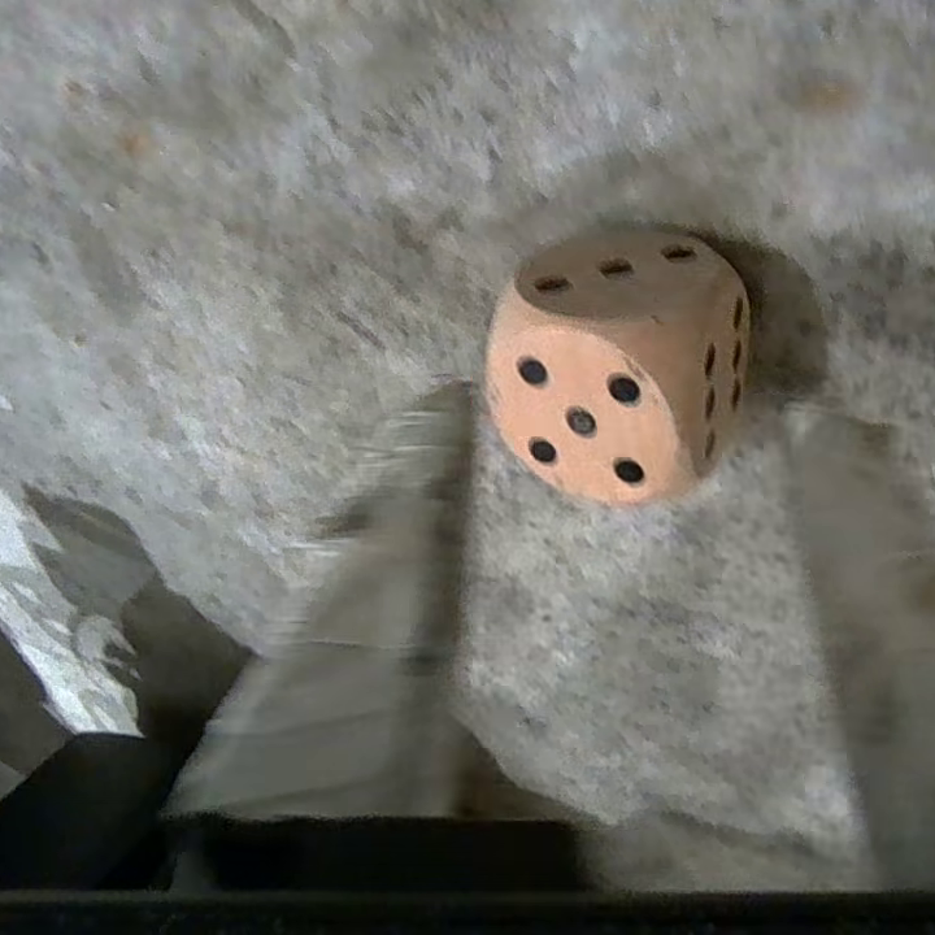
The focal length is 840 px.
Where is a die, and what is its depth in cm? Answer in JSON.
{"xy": [613, 364], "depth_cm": 17.1}
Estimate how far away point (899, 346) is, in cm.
19.6
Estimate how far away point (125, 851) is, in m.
0.451
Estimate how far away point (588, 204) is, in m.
0.208
